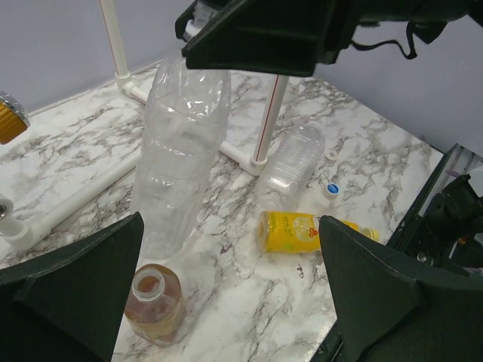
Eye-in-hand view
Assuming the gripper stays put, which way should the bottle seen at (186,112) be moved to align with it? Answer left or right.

right

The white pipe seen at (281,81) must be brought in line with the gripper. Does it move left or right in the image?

left

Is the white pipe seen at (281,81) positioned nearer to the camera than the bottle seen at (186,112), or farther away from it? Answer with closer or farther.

farther

